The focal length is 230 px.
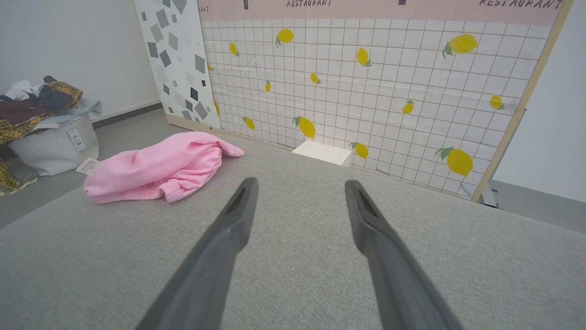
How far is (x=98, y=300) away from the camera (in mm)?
225

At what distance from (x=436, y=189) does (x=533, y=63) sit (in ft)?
1.522

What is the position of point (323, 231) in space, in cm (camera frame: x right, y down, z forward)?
(4.0, 8.6, 29.0)

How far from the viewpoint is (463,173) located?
0.764 m

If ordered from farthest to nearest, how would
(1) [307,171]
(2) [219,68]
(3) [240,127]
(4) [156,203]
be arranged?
(3) [240,127], (2) [219,68], (1) [307,171], (4) [156,203]

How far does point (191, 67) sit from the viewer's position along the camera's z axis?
4.007ft

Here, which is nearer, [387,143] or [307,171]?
[307,171]

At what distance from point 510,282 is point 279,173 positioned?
332 millimetres

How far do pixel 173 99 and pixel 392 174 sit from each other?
4.501ft

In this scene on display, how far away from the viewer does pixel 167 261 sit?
25.8 centimetres

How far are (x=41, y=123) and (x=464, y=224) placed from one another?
61.66 inches

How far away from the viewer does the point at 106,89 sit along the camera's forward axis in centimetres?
159.1

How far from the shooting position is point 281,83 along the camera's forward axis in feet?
3.238

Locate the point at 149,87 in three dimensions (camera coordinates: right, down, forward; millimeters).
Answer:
(-1179, -632, 1825)

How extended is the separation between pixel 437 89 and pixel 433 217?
559mm

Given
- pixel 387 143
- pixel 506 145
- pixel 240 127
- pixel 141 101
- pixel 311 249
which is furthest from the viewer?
pixel 141 101

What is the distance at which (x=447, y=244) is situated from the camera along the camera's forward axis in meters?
0.271

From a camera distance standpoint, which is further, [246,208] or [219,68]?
[219,68]

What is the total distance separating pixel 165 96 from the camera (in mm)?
1488

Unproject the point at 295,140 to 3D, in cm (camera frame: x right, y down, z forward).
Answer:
(1.1, -11.5, 109.3)

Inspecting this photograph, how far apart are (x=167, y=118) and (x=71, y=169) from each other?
0.640m

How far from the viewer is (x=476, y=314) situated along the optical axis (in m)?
0.201

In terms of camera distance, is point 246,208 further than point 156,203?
No
